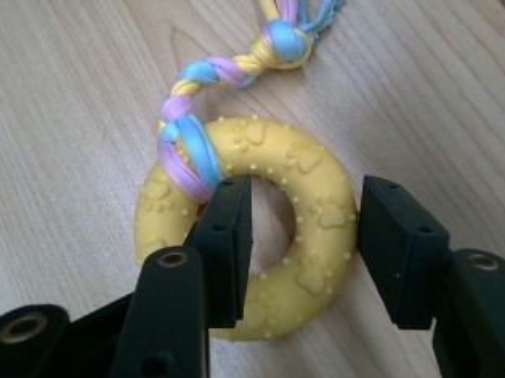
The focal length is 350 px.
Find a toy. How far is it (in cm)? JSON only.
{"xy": [254, 146], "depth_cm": 9.4}
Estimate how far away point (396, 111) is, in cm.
12.3
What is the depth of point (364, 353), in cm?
10.8
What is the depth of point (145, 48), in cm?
13.9
